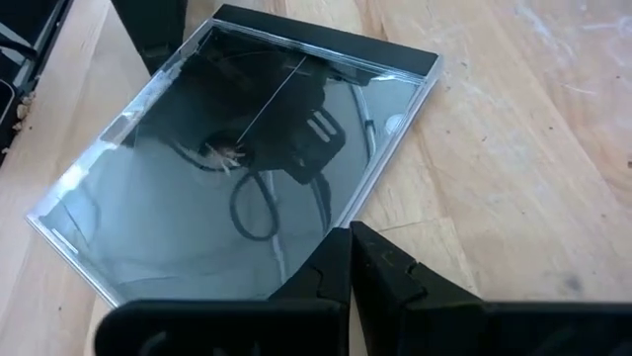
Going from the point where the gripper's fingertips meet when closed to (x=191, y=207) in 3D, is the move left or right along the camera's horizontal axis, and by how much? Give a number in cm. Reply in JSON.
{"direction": "left", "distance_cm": 6.5}

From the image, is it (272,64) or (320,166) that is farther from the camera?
(272,64)

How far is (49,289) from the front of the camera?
130 mm

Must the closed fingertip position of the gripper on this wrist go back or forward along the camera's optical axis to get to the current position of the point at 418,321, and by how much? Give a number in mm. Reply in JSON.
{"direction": "back", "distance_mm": 57}

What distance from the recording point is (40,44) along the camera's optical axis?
0.724 feet

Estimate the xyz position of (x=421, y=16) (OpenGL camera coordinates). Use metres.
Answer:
(0.049, 0.079, -0.155)

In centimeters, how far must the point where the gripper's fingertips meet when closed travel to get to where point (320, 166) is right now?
3.6

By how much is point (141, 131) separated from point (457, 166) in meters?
0.146

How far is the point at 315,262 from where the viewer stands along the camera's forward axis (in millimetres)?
76

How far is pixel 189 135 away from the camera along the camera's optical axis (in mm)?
153

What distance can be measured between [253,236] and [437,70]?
0.342 ft

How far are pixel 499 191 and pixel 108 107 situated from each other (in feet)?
0.626

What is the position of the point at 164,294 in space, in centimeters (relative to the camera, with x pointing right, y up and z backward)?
(-5.9, -4.3, -12.2)

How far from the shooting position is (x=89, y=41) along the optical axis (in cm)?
21.3

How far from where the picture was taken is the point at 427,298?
0.060m

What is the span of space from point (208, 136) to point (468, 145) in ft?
0.365

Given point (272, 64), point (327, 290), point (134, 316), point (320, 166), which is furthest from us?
point (272, 64)

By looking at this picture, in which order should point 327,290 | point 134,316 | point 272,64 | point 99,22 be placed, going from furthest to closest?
point 99,22 → point 272,64 → point 327,290 → point 134,316

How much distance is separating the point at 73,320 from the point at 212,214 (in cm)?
6.4

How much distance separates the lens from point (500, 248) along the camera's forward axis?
0.325 feet

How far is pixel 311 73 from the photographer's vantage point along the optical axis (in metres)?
0.157

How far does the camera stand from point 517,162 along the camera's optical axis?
105 mm

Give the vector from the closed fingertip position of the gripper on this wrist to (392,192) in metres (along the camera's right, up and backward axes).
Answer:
(0.017, 0.014, -0.011)

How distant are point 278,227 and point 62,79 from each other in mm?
181

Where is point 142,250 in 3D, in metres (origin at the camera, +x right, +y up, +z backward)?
(-0.072, -0.029, -0.132)

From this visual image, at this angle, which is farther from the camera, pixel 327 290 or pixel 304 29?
pixel 304 29
